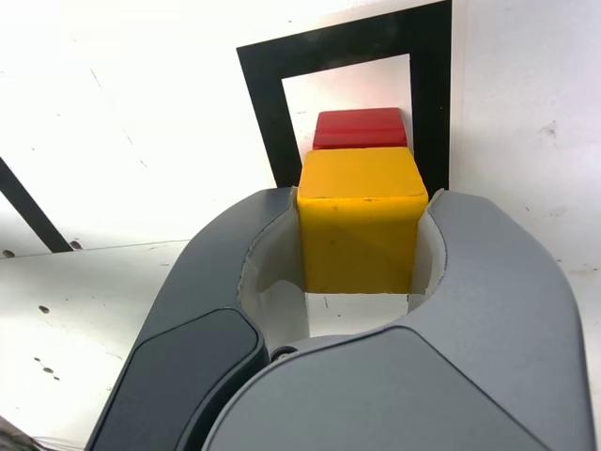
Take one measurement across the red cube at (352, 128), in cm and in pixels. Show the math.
Physical span ≈ 3.9 cm
Opposite edges: (316, 130), (404, 126)
Span in pixels = √((404 - 316)² + (130 - 126)²) = 88 px
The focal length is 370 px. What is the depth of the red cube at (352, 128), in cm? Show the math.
Depth = focal length × physical span / span in pixels = 370 × 3.9 / 88 = 16.4 cm
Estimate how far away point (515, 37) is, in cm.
15.8
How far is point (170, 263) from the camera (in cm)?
27.1
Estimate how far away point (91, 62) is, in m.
0.186
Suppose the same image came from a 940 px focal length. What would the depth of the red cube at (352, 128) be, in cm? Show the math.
Depth = focal length × physical span / span in pixels = 940 × 3.9 / 88 = 41.7 cm
